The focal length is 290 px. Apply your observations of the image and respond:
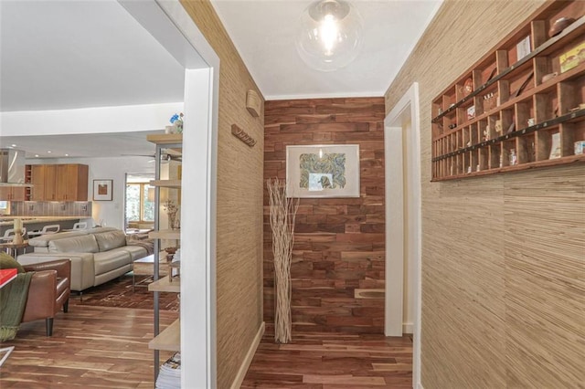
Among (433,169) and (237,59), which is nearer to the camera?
(433,169)

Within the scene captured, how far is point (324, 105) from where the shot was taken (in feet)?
10.1

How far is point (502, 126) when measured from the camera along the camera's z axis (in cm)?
105

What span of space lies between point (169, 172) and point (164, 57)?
95cm

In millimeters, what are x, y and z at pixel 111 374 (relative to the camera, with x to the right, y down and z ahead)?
(-1479, 1479, 2377)

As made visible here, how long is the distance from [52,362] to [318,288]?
250 cm

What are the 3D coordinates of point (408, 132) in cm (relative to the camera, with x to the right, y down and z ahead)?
(122, -65, 307)

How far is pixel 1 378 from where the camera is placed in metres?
2.35

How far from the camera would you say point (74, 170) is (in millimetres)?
7566

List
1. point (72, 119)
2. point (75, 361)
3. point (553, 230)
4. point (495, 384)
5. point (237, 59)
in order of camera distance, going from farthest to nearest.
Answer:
1. point (72, 119)
2. point (75, 361)
3. point (237, 59)
4. point (495, 384)
5. point (553, 230)

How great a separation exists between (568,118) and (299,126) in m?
2.49

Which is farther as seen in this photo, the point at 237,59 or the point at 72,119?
the point at 72,119

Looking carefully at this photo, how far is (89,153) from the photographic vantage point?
6.48 m

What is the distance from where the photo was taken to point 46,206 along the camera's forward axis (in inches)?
312

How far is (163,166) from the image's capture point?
2.31 metres

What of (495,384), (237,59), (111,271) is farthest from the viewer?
(111,271)

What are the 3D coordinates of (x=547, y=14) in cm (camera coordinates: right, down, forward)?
(77, -55, 88)

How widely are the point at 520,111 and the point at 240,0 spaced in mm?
1484

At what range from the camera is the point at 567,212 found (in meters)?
0.83

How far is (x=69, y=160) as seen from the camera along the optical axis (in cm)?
777

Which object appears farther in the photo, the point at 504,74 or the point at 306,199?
the point at 306,199

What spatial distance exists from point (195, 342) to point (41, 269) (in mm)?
3012

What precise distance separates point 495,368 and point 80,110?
15.7 ft
